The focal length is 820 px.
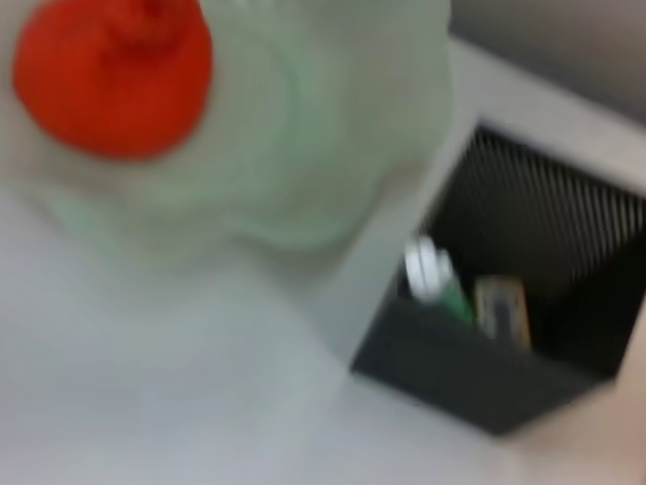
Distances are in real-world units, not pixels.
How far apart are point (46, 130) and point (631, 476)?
0.928ft

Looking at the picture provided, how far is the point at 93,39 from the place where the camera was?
1.074ft

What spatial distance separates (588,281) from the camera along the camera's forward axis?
31.9cm

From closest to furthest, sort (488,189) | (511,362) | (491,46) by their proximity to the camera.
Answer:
(511,362)
(488,189)
(491,46)

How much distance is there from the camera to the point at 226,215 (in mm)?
370

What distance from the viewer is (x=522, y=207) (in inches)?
12.05

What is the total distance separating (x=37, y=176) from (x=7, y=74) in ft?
0.19

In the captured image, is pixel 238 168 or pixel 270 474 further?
pixel 238 168

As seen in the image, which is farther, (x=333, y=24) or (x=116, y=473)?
(x=333, y=24)

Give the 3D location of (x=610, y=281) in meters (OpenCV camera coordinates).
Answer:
(0.103, 0.014, 0.295)

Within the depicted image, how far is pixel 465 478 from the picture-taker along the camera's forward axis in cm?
33.4

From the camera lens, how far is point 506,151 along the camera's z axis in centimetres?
28.1

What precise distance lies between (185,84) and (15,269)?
108 millimetres

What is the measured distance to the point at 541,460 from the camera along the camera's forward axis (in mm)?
340

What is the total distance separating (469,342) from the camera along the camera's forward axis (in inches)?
10.07

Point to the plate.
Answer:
(325, 104)

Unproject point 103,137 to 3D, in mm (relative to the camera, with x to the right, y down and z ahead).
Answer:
(-92, -44, 344)

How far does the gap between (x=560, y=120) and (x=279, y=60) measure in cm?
14.2

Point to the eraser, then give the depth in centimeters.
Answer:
(500, 310), 35.3 centimeters
